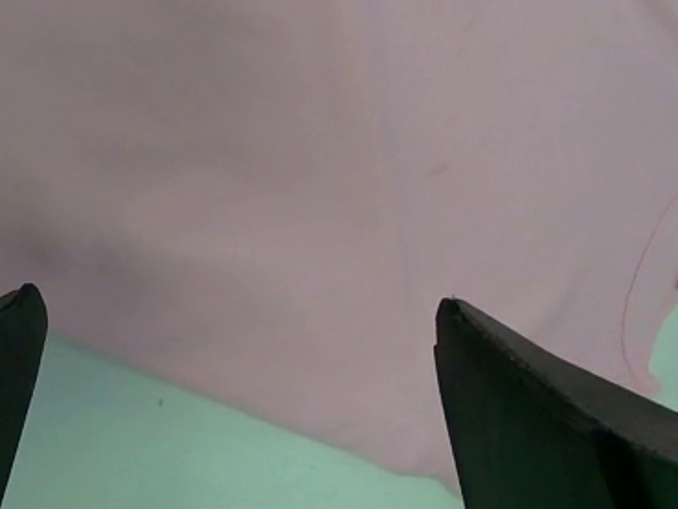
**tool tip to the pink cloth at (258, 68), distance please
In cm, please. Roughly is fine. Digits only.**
20

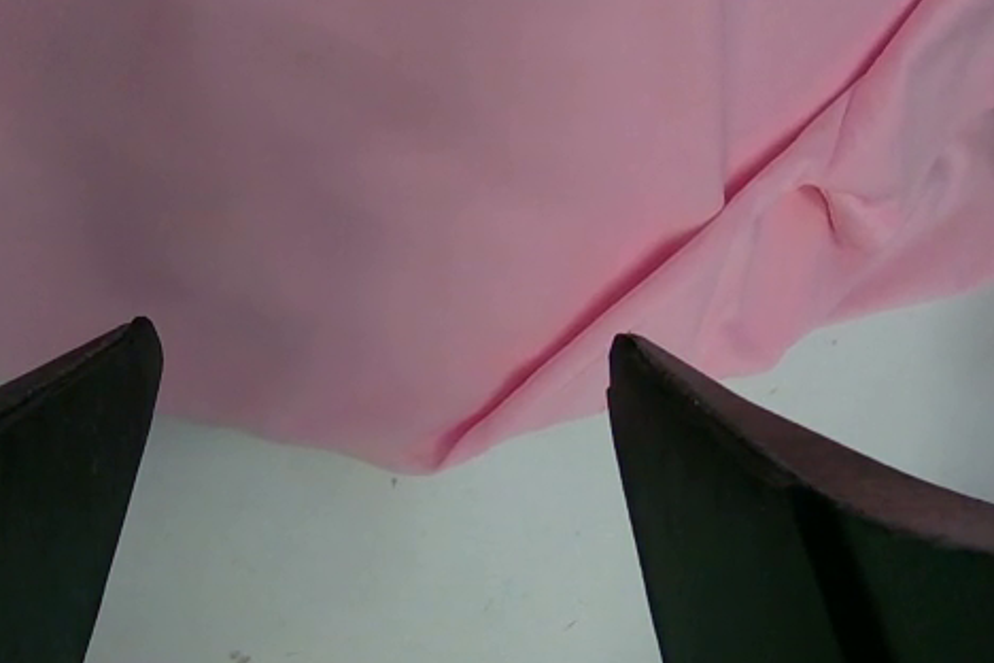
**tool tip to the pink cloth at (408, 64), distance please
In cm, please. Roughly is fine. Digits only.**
11

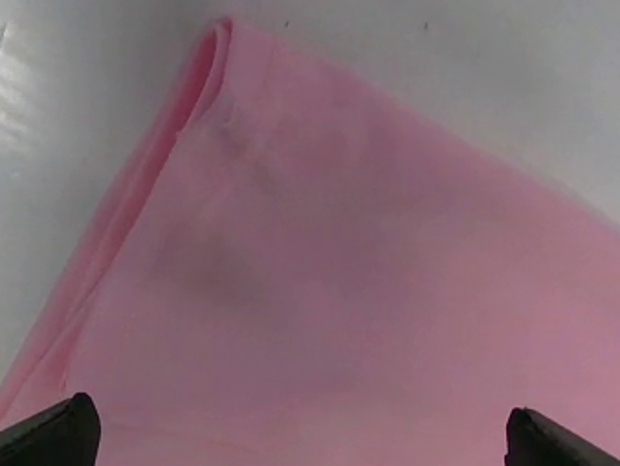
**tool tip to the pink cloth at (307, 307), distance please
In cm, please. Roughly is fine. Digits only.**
11

